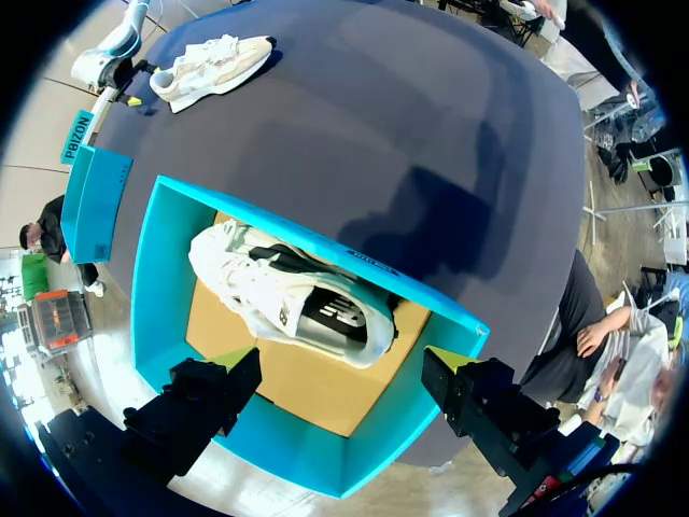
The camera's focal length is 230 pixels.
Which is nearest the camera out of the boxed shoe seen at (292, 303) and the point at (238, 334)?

The boxed shoe seen at (292, 303).

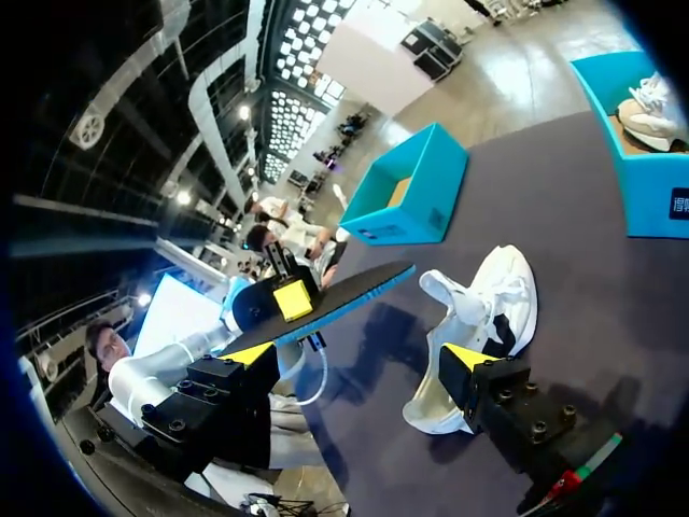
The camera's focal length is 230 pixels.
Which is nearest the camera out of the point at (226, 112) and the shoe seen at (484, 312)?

The shoe seen at (484, 312).

